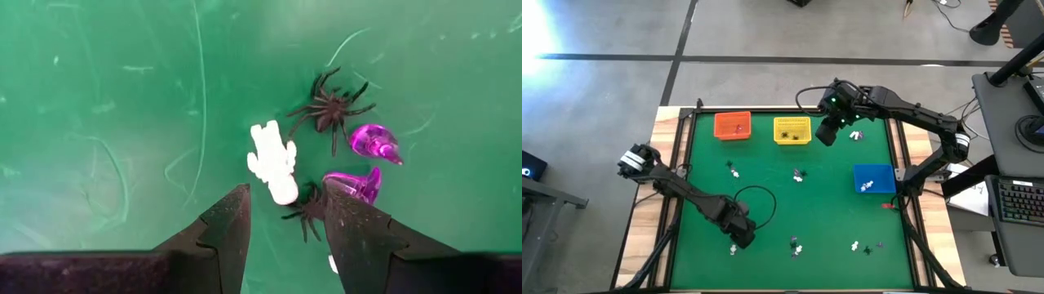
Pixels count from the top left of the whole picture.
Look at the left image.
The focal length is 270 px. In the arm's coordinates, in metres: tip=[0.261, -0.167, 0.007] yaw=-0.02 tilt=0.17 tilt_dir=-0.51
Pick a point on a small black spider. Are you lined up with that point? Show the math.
Small black spider: pixel (312, 211)
Going straight down, the gripper lands at: (285, 188)
Offset right in the image ~ 0.015 m
Offset up in the image ~ -0.017 m
Image right, in the arm's axes = (cos(yaw), sin(yaw)) = (cos(-0.02), sin(-0.02)) = (1.000, -0.020)
Image up, in the arm's axes = (-sin(yaw), cos(yaw)) = (0.020, 1.000)
Move = offset right * image right + offset up * image up = 0.015 * (1.000, -0.020) + (-0.017) * (0.020, 1.000) = (0.015, -0.017) m
Target = tip + move = (0.261, -0.167) + (0.015, -0.017) = (0.276, -0.184) m
Distance to move = sqrt(0.015**2 + (-0.017)**2) = 0.023 m
Lined up (within 0.02 m)? 0.023 >= 0.02, so no
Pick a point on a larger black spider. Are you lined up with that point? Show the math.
Larger black spider: pixel (330, 110)
Going straight down, the gripper lands at: (285, 188)
Offset right in the image ~ 0.019 m
Offset up in the image ~ 0.032 m
Image right, in the arm's axes = (cos(yaw), sin(yaw)) = (cos(-0.02), sin(-0.02)) = (1.000, -0.020)
Image up, in the arm's axes = (-sin(yaw), cos(yaw)) = (0.020, 1.000)
Move = offset right * image right + offset up * image up = 0.019 * (1.000, -0.020) + 0.032 * (0.020, 1.000) = (0.020, 0.032) m
Target = tip + move = (0.261, -0.167) + (0.020, 0.032) = (0.281, -0.135) m
Distance to move = sqrt(0.020**2 + 0.032**2) = 0.038 m
Lined up (within 0.02 m)? 0.038 >= 0.02, so no
